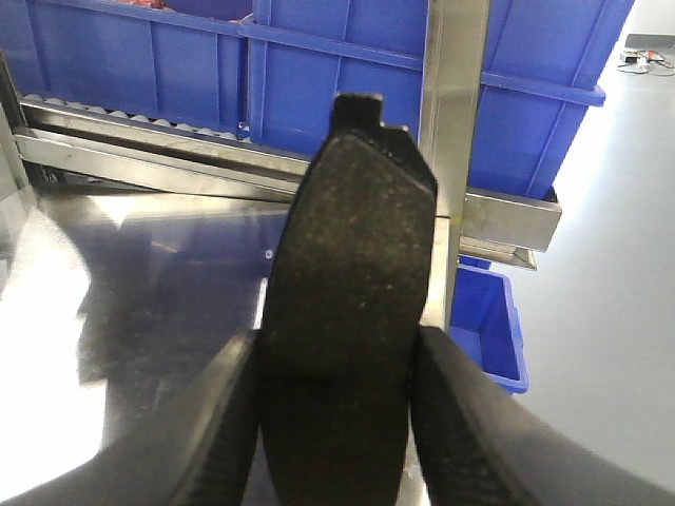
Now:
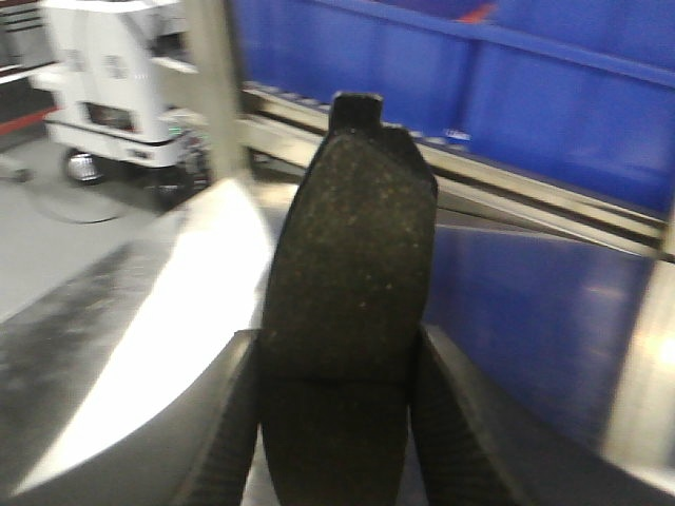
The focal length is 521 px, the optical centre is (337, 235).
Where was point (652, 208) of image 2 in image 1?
hidden
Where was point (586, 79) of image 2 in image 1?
[337, 67]
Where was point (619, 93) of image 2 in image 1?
[365, 76]
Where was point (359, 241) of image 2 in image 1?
moved
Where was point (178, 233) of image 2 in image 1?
out of view
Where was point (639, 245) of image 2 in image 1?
hidden
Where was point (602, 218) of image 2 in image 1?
hidden
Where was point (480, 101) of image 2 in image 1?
[256, 94]
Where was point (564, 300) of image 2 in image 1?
hidden
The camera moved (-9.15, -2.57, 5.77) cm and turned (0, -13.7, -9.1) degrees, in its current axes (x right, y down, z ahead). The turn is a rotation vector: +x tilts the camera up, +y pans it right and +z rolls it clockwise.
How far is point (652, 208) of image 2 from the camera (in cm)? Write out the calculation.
Match in image 1: hidden, so can't triangulate
Estimated depth ≈ 62.9 cm
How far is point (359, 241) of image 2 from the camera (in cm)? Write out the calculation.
Match in image 1: it moved, so can't triangulate
Estimated depth ≈ 11.1 cm
